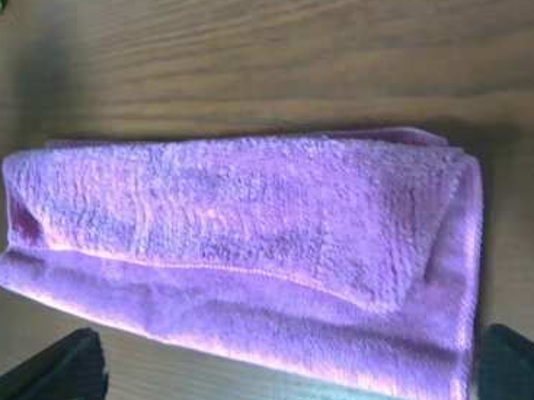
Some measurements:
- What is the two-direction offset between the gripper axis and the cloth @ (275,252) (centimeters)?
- Move 0.4 centimeters to the left and 4.9 centimeters down.
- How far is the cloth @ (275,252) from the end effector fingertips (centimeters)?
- I'd put it at 13.1 centimeters.
